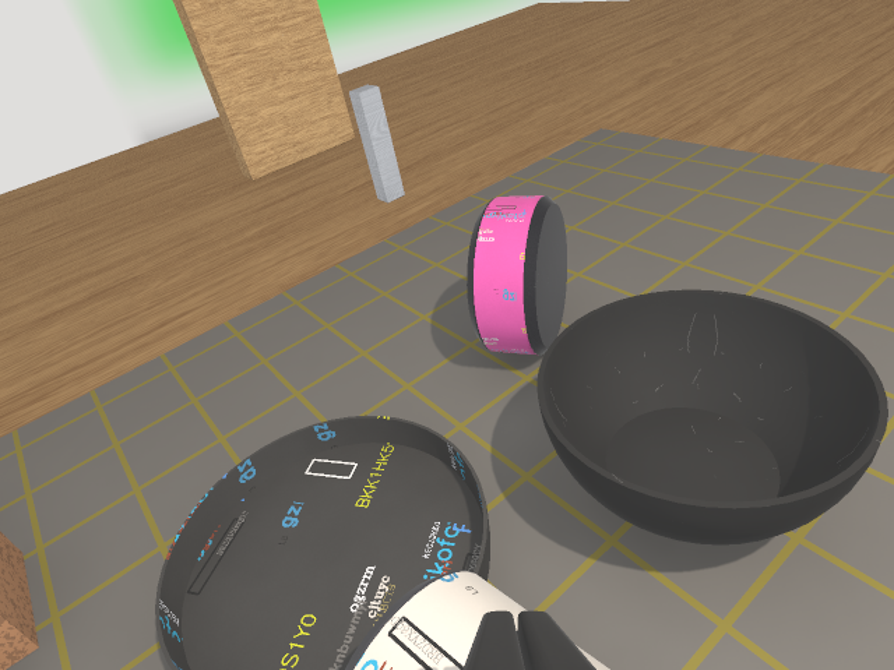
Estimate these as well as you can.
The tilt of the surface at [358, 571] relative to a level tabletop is 0 deg.
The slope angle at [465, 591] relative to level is 38 deg.
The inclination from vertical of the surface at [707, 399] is 43 deg.
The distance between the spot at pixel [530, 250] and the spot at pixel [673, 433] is 4 inches.
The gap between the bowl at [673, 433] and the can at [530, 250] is 1 inch.
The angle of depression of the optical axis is 36 deg.
